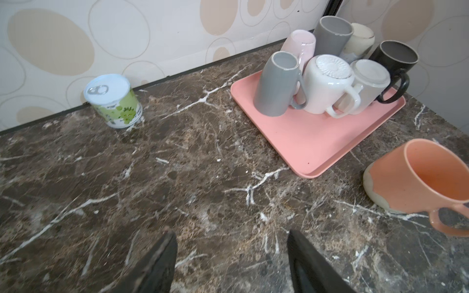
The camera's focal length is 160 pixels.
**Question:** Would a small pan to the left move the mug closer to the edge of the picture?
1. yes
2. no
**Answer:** 1

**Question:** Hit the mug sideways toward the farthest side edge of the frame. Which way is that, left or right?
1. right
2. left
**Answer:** 2

